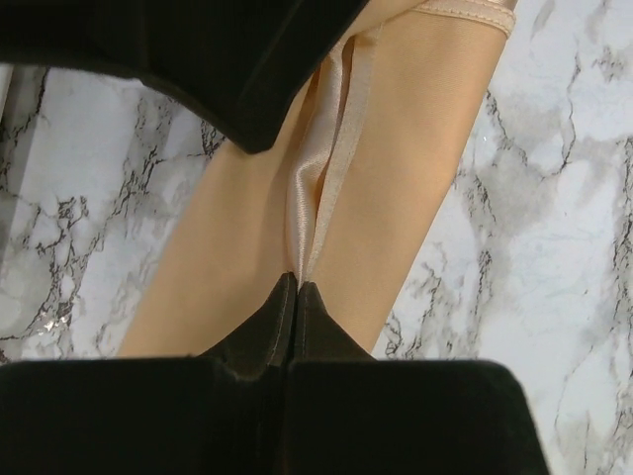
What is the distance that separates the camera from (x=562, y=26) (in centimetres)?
17.8

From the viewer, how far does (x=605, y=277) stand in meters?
0.196

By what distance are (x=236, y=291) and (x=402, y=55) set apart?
0.116 meters

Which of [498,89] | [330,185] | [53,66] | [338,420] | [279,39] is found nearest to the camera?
[338,420]

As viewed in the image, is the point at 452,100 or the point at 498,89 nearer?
the point at 452,100

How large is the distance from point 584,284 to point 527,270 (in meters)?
0.034

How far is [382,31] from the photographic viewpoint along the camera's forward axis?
15.6 cm

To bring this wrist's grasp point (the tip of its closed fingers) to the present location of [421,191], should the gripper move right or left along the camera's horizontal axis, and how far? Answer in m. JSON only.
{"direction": "right", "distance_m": 0.049}

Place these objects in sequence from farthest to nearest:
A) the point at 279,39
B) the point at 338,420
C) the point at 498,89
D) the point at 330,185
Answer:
the point at 498,89, the point at 330,185, the point at 279,39, the point at 338,420

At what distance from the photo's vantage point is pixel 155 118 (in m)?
0.157

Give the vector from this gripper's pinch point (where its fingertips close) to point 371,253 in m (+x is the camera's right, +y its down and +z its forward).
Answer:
(0.027, -0.014, 0.007)

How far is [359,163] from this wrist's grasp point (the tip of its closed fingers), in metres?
0.054

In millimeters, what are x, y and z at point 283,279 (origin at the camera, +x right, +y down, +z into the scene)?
(-13, 14, 141)

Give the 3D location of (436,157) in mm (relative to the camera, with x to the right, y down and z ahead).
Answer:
(48, -35, 159)

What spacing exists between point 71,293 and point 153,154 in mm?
67

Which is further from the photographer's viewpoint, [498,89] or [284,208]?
[498,89]

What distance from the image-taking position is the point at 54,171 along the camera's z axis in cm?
15.4

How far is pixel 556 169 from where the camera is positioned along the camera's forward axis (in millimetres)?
186

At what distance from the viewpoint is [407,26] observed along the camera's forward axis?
0.155m

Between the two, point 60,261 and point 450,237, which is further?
point 450,237

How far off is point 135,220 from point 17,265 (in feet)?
0.165

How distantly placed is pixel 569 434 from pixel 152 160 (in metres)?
0.247

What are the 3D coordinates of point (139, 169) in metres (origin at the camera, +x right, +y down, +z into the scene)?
(-0.074, -0.030, 0.158)

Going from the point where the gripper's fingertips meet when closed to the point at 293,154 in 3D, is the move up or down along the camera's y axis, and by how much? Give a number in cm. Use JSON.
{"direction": "up", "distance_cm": 5.5}

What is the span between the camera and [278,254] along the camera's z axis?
155 mm

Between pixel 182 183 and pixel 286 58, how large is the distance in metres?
0.072

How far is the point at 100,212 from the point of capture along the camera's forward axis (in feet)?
0.518
